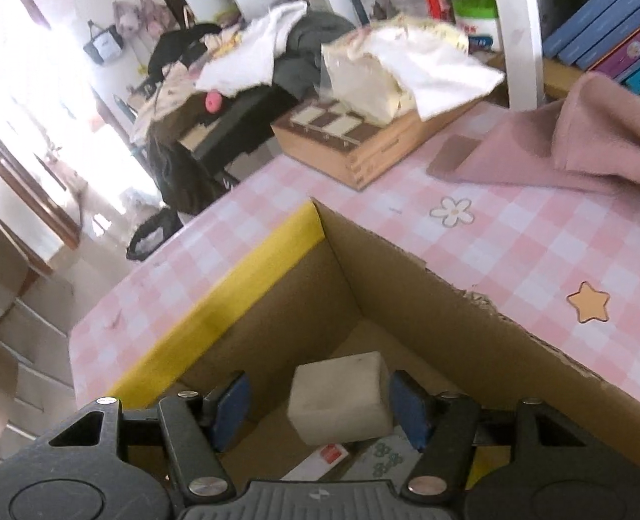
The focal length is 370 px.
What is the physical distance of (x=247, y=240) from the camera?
371 millimetres

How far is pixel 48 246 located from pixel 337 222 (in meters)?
2.72

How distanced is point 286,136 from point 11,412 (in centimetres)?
199.4

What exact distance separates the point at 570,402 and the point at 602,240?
7.69 inches

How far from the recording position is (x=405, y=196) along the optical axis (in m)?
0.33

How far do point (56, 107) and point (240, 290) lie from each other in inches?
114.04

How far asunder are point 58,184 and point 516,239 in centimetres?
322.9

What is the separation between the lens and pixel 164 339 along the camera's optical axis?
16.3 cm

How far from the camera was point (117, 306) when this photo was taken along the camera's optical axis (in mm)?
388

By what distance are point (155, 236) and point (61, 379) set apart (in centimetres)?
90.9

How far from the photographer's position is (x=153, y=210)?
2.02m

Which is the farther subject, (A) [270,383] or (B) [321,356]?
(B) [321,356]

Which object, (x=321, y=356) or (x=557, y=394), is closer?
(x=557, y=394)

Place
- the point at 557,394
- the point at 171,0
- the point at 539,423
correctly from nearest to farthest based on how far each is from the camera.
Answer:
1. the point at 539,423
2. the point at 557,394
3. the point at 171,0

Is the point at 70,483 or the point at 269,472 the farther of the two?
the point at 269,472

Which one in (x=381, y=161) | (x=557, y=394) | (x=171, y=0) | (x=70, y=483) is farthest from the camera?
(x=171, y=0)

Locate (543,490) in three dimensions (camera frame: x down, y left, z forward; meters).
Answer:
(0.039, -0.039, 0.047)

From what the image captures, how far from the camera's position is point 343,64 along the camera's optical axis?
309 mm

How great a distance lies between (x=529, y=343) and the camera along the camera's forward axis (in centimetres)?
11.3

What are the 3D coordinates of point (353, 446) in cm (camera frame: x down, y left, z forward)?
(10.1, -1.8, 18.4)

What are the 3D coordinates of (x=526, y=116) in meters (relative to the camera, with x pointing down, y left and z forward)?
(-0.134, -0.186, 0.284)

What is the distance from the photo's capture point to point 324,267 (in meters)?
0.21

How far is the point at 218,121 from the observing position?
55.5 cm
